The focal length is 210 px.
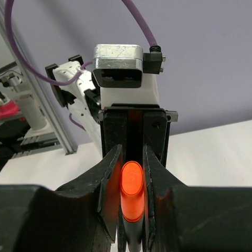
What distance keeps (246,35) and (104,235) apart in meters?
0.77

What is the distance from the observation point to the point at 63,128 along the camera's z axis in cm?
84.3

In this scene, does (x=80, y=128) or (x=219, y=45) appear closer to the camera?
(x=219, y=45)

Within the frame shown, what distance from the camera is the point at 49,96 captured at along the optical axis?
0.77m

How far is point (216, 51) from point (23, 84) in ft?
2.72

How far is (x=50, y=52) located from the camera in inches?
26.92

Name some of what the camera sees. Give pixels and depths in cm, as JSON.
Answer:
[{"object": "orange cap", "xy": [132, 181], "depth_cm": 12.6}]

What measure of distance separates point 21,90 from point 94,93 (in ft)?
2.48

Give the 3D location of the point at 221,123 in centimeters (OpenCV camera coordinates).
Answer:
(38.9, -1.0, 81.4)

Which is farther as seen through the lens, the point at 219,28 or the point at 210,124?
the point at 210,124

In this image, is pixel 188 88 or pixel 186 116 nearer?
pixel 188 88

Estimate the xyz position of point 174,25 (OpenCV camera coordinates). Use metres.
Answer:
(0.149, -0.311, 0.625)

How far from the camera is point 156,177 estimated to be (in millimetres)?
87

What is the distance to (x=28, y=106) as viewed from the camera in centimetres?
110.2

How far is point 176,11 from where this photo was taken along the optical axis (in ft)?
1.98

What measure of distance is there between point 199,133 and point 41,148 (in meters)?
0.70

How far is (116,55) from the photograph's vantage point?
17.2cm

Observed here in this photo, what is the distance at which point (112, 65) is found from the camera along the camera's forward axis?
171mm
